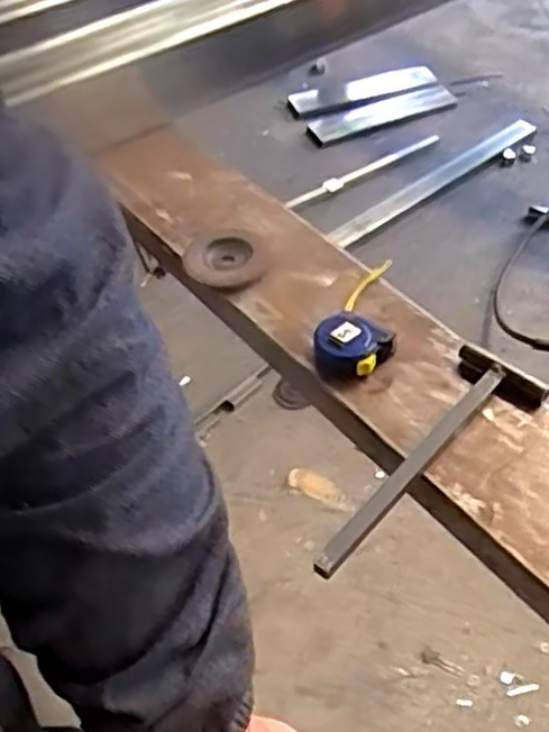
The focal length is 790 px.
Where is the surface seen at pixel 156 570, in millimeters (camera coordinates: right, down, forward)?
(-50, 89, 344)

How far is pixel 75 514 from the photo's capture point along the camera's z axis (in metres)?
0.31

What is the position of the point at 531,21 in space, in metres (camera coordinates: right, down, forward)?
(0.805, -1.075, 2.440)

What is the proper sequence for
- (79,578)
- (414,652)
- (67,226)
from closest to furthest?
(67,226), (79,578), (414,652)

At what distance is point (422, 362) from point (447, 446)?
110mm

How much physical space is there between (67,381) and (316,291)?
58.5cm

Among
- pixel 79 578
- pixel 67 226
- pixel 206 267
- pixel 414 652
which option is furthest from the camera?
pixel 414 652

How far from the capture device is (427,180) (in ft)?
6.74

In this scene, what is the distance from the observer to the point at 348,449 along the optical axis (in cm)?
145.6

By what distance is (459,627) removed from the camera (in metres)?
1.25

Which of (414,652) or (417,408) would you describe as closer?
(417,408)

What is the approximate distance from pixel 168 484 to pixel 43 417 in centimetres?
6.6

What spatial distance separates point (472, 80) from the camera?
2.20 metres

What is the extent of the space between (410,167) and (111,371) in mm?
1863

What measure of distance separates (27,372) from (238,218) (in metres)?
0.68

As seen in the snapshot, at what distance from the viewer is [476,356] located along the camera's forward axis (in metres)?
0.75

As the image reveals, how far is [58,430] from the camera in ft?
0.98

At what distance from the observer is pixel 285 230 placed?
2.999 ft

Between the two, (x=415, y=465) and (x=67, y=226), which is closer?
(x=67, y=226)

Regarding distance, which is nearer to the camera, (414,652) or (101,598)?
(101,598)

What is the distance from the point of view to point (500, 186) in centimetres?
197.3

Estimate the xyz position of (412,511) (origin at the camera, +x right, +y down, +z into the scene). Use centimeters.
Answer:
(25.0, 26.3, 139.7)

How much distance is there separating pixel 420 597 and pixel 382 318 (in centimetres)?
67.3
